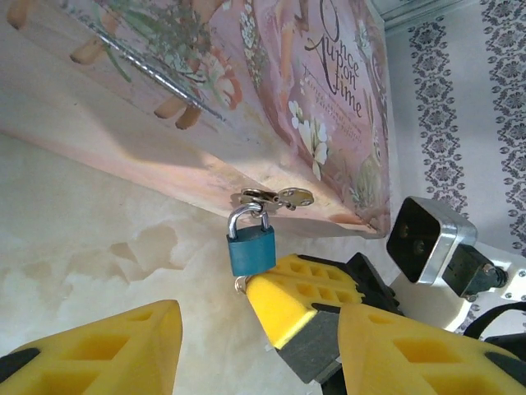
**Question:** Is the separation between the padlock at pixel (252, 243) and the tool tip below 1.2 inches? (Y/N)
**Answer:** N

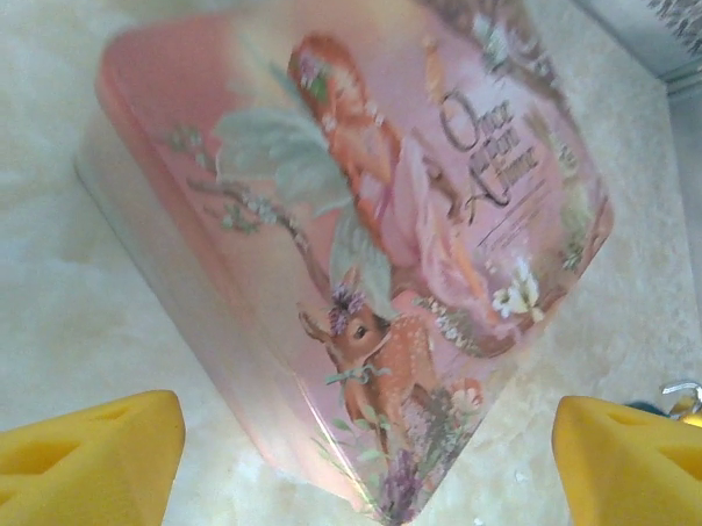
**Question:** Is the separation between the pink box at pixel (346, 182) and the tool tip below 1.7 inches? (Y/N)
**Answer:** N

